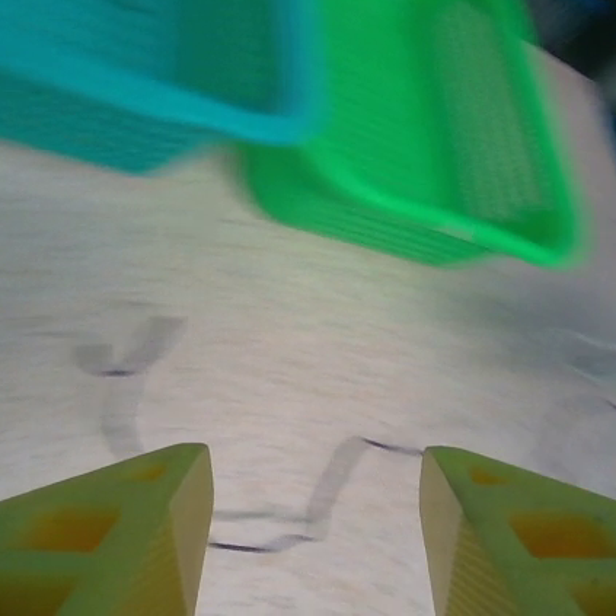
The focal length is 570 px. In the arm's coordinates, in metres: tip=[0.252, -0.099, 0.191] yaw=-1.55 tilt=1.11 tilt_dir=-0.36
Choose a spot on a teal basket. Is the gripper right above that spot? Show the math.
Teal basket: pixel (120, 41)
Spot straight below the gripper: (41, 530)
Gap right in the image ≈ -0.018 m (measured parallel to the ground, though from here the point appears right of the landing spot)
Gap up in the image ≈ 0.264 m
Image right, in the arm's axes = (cos(yaw), sin(yaw)) = (cos(-1.55), sin(-1.55)) = (0.021, -1.000)
Image up, in the arm's axes = (-sin(yaw), cos(yaw)) = (1.000, 0.021)
Move = gap right × image right + gap up × image up = -0.018 × (0.021, -1.000) + 0.264 × (1.000, 0.021) = (0.264, 0.024) m
New position = tip + move = (0.252, -0.099) + (0.264, 0.024) = (0.516, -0.075) m
Distance to move = √(0.264² + 0.024²) = 0.265 m
Lined up (within 0.02 m)? 0.265 ≥ 0.02, so no
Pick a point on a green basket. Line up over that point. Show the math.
Green basket: pixel (433, 165)
Spot straight below the gripper: (41, 530)
Gap right in the image ≈ 0.252 m
Gap up in the image ≈ 0.300 m
Image right, in the arm's axes = (cos(yaw), sin(yaw)) = (cos(-1.55), sin(-1.55)) = (0.021, -1.000)
Image up, in the arm's axes = (-sin(yaw), cos(yaw)) = (1.000, 0.021)
Move = gap right × image right + gap up × image up = 0.252 × (0.021, -1.000) + 0.300 × (1.000, 0.021) = (0.305, -0.246) m
New position = tip + move = (0.252, -0.099) + (0.305, -0.246) = (0.557, -0.345) m
Distance to move = √(0.305² + (-0.246)²) = 0.392 m
Already lined up (within 0.02 m)? 0.392 ≥ 0.02, so no
